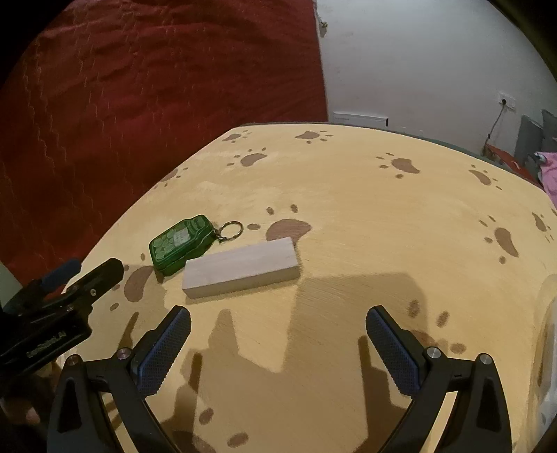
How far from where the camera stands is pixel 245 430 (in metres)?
0.091

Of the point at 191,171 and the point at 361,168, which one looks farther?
the point at 191,171

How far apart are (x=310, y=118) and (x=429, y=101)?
0.874m

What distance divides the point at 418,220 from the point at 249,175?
0.688ft

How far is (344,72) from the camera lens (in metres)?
1.063

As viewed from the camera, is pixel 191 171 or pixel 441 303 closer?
pixel 441 303

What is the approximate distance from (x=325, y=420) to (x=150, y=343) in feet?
0.327

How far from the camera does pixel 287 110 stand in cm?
74.8

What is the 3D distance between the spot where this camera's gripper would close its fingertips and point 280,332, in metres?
0.020

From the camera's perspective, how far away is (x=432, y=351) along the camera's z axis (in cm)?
6.2

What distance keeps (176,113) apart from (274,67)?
512 millimetres

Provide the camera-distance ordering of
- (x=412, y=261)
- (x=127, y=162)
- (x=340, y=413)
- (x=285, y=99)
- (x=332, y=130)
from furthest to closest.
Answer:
(x=285, y=99) → (x=332, y=130) → (x=127, y=162) → (x=412, y=261) → (x=340, y=413)

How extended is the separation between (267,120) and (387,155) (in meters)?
0.511

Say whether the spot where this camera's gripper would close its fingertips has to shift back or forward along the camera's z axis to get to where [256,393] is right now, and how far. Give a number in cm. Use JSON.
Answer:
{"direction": "back", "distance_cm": 2.3}

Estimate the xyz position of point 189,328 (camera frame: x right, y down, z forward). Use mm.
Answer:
(-49, 44, 103)

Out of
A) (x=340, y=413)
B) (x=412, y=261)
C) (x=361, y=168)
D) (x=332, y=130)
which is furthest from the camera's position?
(x=332, y=130)

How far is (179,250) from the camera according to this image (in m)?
0.173

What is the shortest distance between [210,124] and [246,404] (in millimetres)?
511

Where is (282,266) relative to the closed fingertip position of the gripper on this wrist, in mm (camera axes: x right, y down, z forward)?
(1, -22, 19)

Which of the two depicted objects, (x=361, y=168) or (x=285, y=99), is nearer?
(x=361, y=168)

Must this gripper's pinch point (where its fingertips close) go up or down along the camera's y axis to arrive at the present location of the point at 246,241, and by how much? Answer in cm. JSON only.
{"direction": "up", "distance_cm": 4.0}

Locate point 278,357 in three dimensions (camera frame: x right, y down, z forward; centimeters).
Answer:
(-0.1, 6.9, 12.1)

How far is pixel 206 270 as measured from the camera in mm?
158

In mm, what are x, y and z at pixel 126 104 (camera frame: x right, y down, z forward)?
(-255, -235, 231)

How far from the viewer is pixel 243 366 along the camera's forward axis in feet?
0.392

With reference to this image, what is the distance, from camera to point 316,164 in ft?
0.863

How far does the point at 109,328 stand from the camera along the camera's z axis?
0.147 meters
